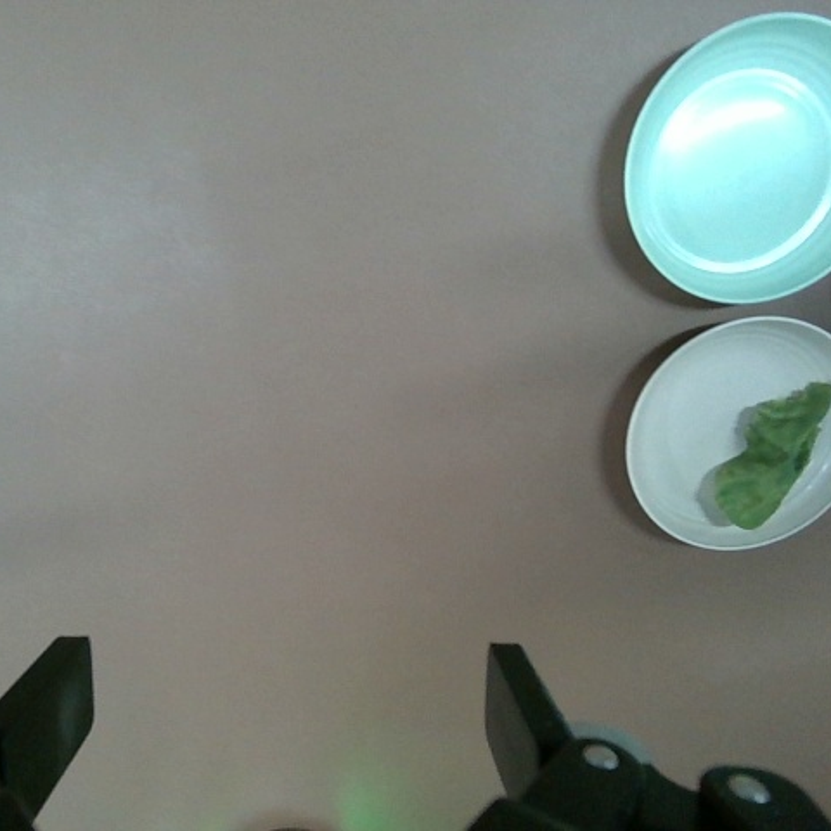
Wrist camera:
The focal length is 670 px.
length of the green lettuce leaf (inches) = 5.1
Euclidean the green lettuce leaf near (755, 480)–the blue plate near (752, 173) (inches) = 9.4
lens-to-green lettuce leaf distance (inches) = 21.3
